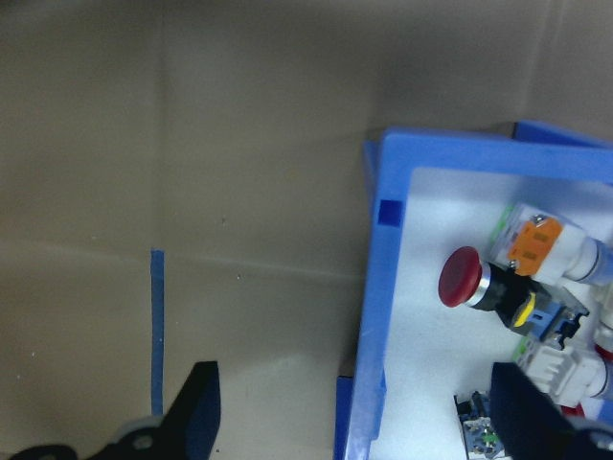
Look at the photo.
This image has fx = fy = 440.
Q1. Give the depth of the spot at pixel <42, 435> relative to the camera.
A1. It's about 381 mm away.

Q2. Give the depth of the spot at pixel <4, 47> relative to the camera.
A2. It's about 293 mm away.

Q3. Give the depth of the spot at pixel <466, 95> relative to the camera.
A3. It's about 294 mm away.

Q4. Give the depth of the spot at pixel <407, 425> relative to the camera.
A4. It's about 347 mm away.

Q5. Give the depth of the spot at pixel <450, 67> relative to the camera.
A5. It's about 289 mm away.

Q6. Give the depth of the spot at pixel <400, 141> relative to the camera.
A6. It's about 200 mm away.

